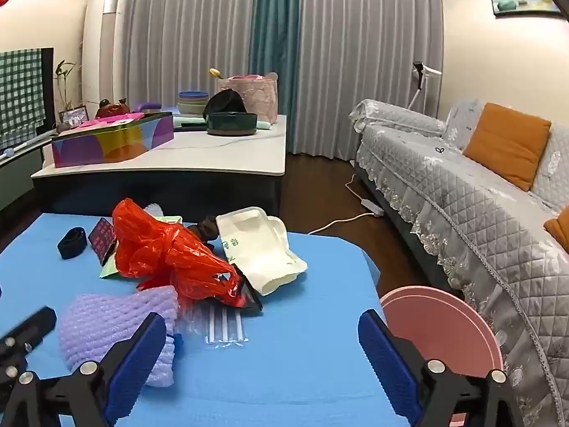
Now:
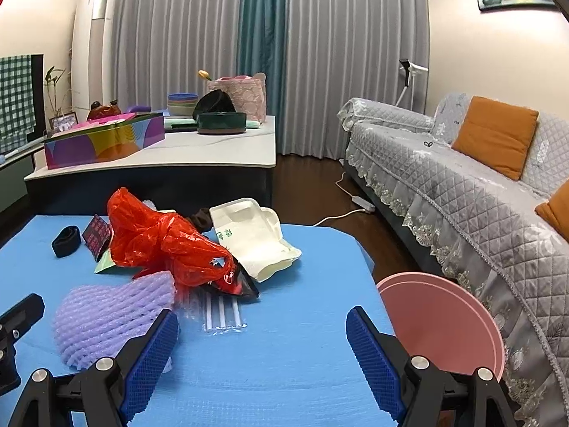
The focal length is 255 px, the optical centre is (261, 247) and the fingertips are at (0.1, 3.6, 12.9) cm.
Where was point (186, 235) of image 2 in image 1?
[190, 250]
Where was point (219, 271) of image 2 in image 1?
[222, 286]
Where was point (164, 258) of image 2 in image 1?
[169, 270]
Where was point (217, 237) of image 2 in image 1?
[222, 246]
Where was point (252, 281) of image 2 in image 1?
[256, 294]
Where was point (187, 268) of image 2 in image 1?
[191, 281]
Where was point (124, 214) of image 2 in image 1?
[129, 226]
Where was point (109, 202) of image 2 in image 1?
[114, 212]
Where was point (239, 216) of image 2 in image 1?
[246, 225]
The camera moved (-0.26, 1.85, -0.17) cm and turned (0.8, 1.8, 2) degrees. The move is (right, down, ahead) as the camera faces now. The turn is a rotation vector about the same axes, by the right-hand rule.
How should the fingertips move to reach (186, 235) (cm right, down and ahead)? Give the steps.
Same point in image 1: (190, 250)
Lens distortion: small
Corrected for the turn = (190, 250) rotated by (-0.8, -1.8, -2) degrees = (181, 256)
Parallax in y = 256 - 235 = 21 px
Pixels from centre = 256 - 247 = 9 px
Depth = (focal length * move down - pixels from centre * move ahead) / parallax = (255 * 1.85 - 9 * (-0.17)) / 21 = (471.75 - (-1.53)) / 21 = 473.28 / 21 = 22.5 cm
Right of the camera ~ -6.9 cm
Down from the camera ~ -1.1 cm
Offset = (right, down, depth) - fingertips = (-6.9, -1.1, 22.5) - (0.1, 3.6, 12.9) = (-7.0, -4.7, 9.6) cm
Is that point where the fingertips would close? no
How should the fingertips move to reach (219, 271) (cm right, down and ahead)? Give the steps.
Same point in image 1: (222, 286)
Lens distortion: small
Corrected for the turn = (222, 286) rotated by (-0.8, -1.8, -2) degrees = (215, 291)
Parallax in y = 291 - 271 = 20 px
Pixels from centre = 291 - 247 = 44 px
Depth = (focal length * move down - pixels from centre * move ahead) / parallax = (255 * 1.85 - 44 * (-0.17)) / 20 = (471.75 - (-7.48)) / 20 = 479.23 / 20 = 24.0 cm
Right of the camera = (x - centre x) * depth / focal length = (219 - 261) * 24.0 / 255 = -4.0 cm
Down from the camera = (y - centre y) * depth / focal length = (271 - 247) * 24.0 / 255 = 2.3 cm
Offset = (right, down, depth) - fingertips = (-4.0, 2.3, 24.0) - (0.1, 3.6, 12.9) = (-4.1, -1.3, 11.1) cm
Is that point where the fingertips would close? no
